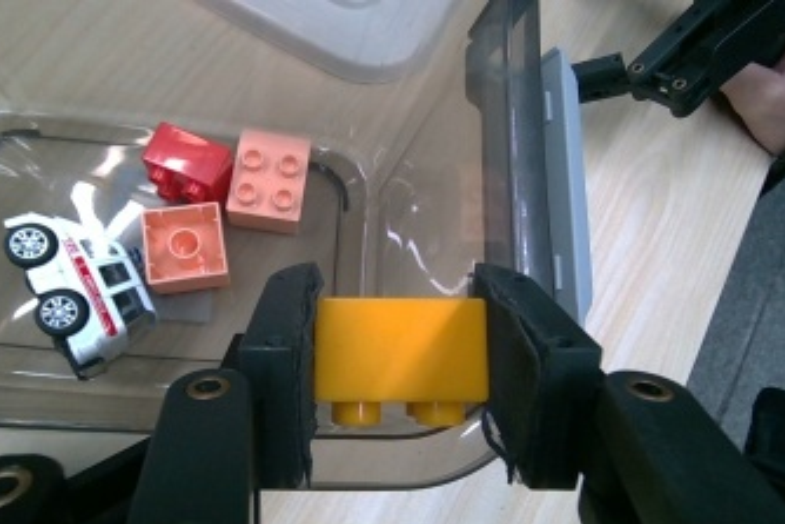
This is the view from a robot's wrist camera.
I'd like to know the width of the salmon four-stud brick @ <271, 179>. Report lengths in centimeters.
I'd say 3.1 cm.

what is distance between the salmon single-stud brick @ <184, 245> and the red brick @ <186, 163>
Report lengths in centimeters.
The distance is about 3.4 cm.

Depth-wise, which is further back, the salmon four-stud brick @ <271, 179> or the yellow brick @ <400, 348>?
The salmon four-stud brick, it's more distant.

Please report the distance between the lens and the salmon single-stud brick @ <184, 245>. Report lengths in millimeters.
Around 212 mm.

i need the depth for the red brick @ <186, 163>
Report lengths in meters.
The camera is 0.210 m from the red brick @ <186, 163>.

